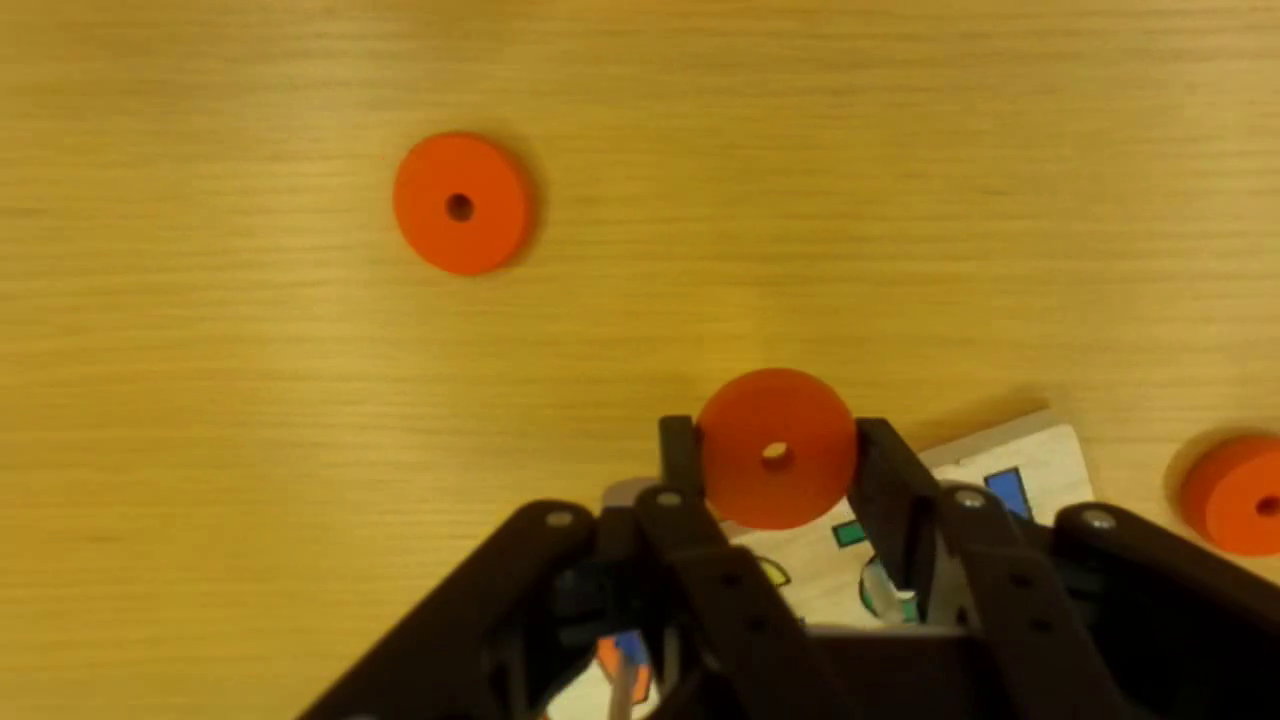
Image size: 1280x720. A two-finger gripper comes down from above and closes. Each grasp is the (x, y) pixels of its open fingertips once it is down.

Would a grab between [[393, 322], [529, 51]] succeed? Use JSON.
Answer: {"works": true}

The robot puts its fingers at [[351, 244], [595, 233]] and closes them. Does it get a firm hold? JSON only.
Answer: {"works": true}

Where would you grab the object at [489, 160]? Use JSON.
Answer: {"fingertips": [[411, 97], [518, 298]]}

